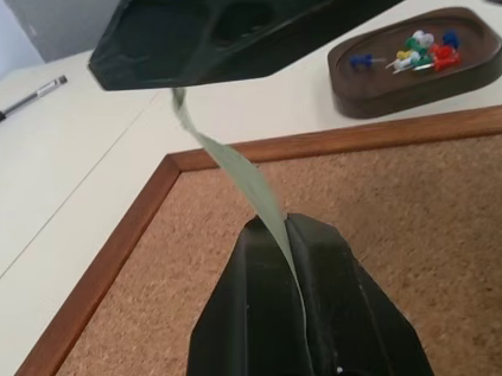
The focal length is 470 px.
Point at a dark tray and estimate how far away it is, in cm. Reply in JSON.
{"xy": [372, 93], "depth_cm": 24.1}
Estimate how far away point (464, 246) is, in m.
0.146
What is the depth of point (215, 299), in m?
0.072
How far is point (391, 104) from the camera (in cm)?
23.8
